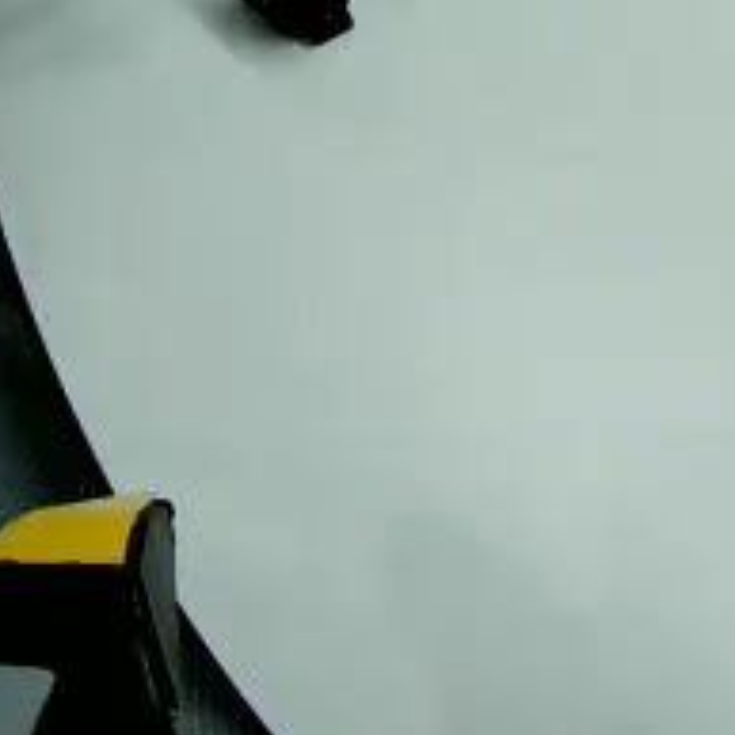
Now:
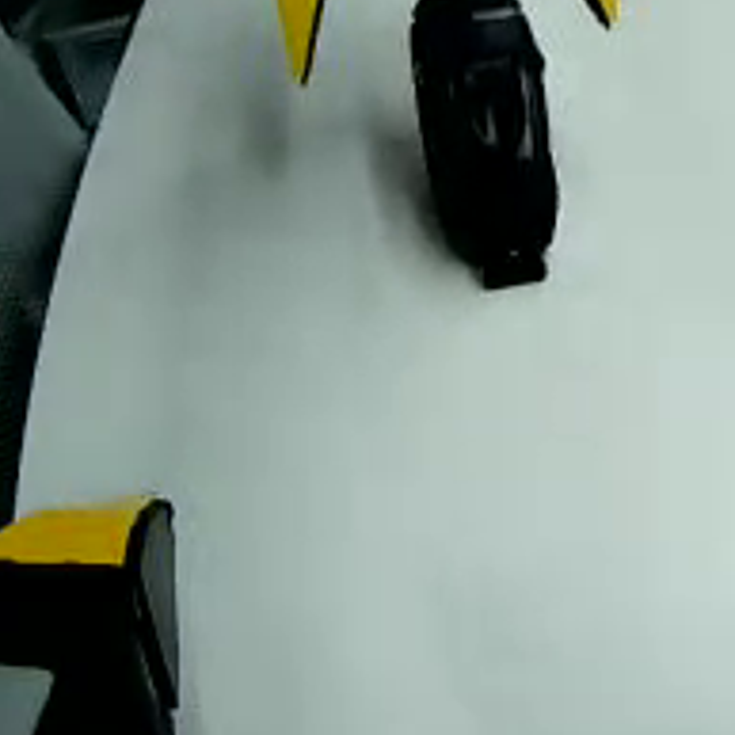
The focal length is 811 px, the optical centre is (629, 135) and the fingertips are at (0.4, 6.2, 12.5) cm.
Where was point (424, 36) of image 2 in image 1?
out of view
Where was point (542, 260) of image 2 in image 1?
[348, 14]
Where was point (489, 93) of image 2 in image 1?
out of view
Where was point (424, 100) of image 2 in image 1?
out of view
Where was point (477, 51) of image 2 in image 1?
out of view
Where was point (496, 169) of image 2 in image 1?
out of view
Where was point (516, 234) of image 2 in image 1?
[325, 6]
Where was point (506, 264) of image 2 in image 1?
[323, 26]
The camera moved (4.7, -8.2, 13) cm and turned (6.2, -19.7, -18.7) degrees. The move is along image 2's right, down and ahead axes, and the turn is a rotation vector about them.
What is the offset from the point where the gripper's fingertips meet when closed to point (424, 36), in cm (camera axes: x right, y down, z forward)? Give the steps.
Match in image 1: out of view, so can't triangulate
Depth ~ 28.3 cm
Right of the camera ~ -7.4 cm
Down from the camera ~ -3.6 cm
Offset = (right, down, depth) - fingertips = (-7.4, -3.6, 28.3) - (0.4, 6.2, 12.5) = (-7.8, -9.8, 15.8) cm
Between the fingers? no
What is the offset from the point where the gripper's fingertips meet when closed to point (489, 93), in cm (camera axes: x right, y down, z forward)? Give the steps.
Match in image 1: out of view, so can't triangulate
Depth ~ 27.3 cm
Right of the camera = (x - centre x) * depth / focal length = (489 - 629) * 27.3 / 811 = -4.7 cm
Down from the camera = (y - centre y) * depth / focal length = (93 - 135) * 27.3 / 811 = -1.4 cm
Offset = (right, down, depth) - fingertips = (-4.7, -1.4, 27.3) - (0.4, 6.2, 12.5) = (-5.1, -7.6, 14.8) cm
Between the fingers? no
